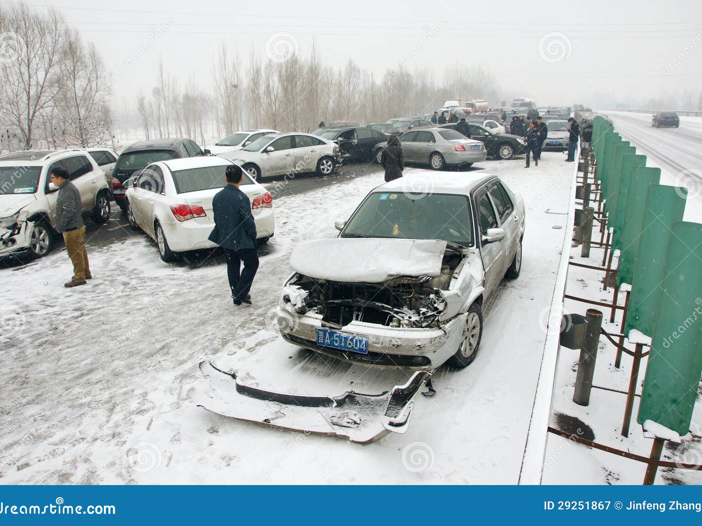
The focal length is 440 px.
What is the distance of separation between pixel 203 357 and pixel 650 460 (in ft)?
12.5

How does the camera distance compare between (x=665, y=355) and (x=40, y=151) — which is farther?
(x=40, y=151)

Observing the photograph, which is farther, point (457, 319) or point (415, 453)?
point (457, 319)

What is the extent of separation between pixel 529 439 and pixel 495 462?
0.66m

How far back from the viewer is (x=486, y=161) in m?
19.1

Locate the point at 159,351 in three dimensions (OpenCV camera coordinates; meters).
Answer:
(-2.02, 0.94, 4.70)

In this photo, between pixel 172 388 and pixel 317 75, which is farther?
pixel 317 75

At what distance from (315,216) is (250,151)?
5300 mm

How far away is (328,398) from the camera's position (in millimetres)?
3558

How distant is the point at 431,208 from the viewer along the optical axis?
508 cm

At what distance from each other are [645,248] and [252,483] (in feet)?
12.1

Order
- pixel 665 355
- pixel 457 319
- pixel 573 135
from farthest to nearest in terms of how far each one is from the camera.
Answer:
pixel 573 135, pixel 457 319, pixel 665 355

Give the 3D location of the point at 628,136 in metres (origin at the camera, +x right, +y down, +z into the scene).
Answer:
(19.85, -9.04, 31.83)

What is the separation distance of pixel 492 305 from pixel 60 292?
19.8 feet

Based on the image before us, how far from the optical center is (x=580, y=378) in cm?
378

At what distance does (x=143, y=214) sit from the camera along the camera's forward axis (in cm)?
811

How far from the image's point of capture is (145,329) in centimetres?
521

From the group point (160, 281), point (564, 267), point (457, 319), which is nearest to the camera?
point (457, 319)

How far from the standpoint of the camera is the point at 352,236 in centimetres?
505

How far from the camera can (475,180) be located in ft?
18.1

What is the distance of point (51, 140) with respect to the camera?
65.7ft

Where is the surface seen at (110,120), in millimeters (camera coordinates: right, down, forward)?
(-13671, -8113, 25241)
